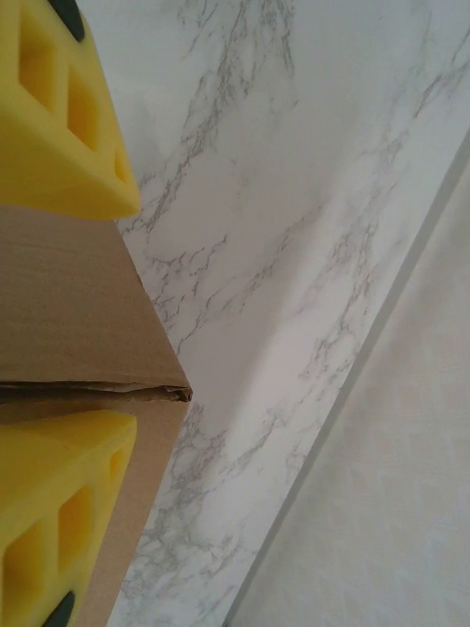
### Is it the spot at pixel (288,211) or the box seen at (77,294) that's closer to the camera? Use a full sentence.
Of the spot at pixel (288,211) and the box seen at (77,294), nearest the camera position is the box seen at (77,294).

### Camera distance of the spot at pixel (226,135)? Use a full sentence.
The picture puts the spot at pixel (226,135) at a depth of 23.0 cm.

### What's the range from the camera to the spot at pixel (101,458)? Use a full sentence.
The picture puts the spot at pixel (101,458) at a depth of 7.3 cm.

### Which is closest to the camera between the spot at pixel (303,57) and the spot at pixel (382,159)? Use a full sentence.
Between the spot at pixel (382,159) and the spot at pixel (303,57), the nearer to the camera turns out to be the spot at pixel (303,57).

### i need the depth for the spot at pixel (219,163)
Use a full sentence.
The camera sees the spot at pixel (219,163) at a depth of 23.7 cm.

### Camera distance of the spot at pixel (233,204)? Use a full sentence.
Relative to the camera, the spot at pixel (233,204) sits at a depth of 25.5 cm.

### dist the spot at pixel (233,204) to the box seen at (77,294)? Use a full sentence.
In the real scene, the spot at pixel (233,204) and the box seen at (77,294) are separated by 15.9 cm, point to point.

